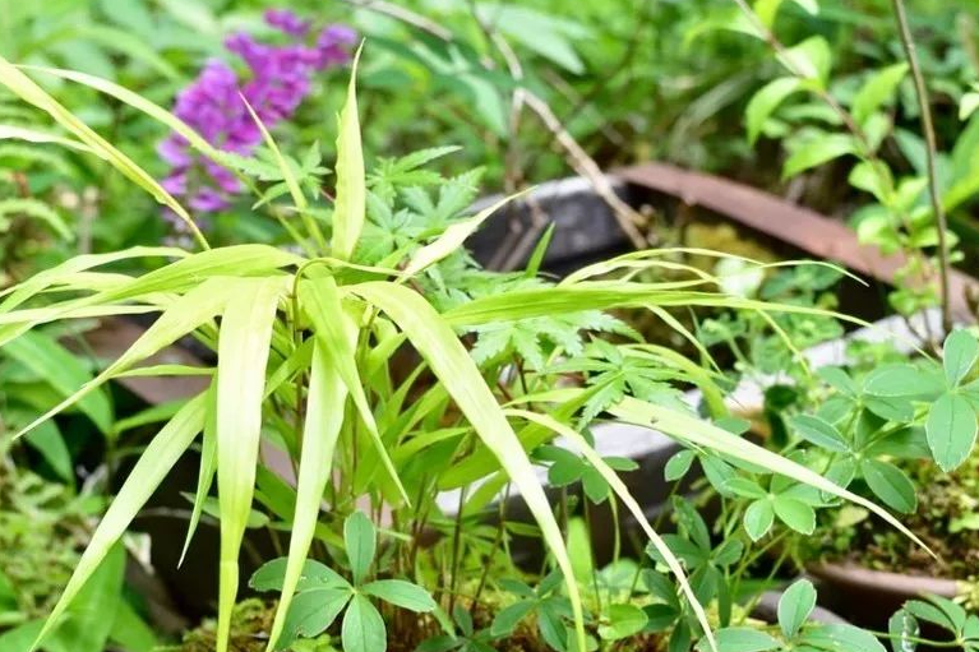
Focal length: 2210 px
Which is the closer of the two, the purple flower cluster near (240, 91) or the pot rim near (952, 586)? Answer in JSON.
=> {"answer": "pot rim"}
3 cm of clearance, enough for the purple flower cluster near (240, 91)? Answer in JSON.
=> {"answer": false}
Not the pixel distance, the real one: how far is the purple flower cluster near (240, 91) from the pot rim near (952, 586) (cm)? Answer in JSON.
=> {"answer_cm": 44.0}
